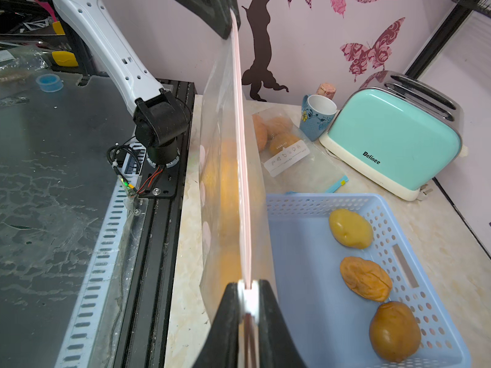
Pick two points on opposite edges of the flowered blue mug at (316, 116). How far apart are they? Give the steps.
Real size ≈ 8.2 cm
Edges: (302, 105), (327, 125)
Apparent size = √((327 - 302)² + (125 - 105)²) = 32 px
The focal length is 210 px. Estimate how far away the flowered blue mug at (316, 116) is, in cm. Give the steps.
Depth = focal length · real size / apparent size = 210 · 8.2 / 32 = 53.8 cm
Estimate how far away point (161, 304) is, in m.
0.321
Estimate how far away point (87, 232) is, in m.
0.359
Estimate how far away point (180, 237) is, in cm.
38.4
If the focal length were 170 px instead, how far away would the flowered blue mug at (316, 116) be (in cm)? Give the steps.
Depth = focal length · real size / apparent size = 170 · 8.2 / 32 = 43.6 cm
